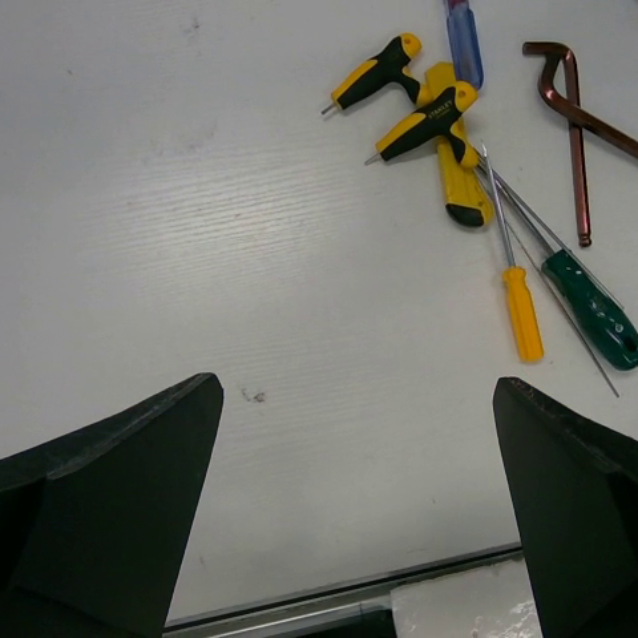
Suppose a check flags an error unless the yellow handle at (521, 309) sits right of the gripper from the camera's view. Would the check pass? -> yes
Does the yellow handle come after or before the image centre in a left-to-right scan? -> after
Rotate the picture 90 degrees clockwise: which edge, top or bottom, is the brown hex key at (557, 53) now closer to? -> bottom
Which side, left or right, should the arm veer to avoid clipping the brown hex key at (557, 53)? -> left
